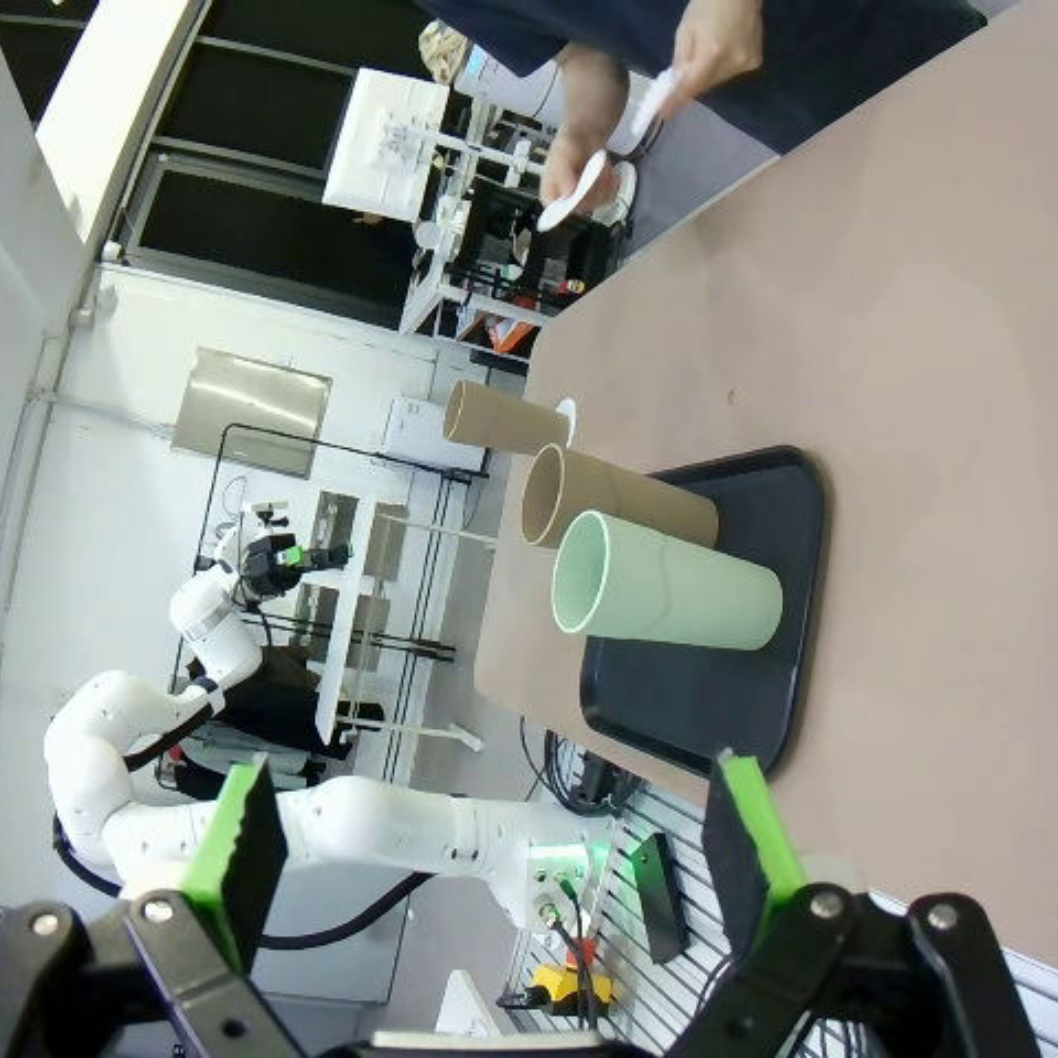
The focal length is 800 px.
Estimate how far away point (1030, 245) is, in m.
0.368
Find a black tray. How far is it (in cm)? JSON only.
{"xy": [682, 704], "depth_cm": 66.6}
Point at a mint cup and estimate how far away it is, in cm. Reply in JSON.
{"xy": [629, 583], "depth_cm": 51.0}
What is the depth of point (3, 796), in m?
3.836
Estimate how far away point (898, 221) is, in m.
0.490
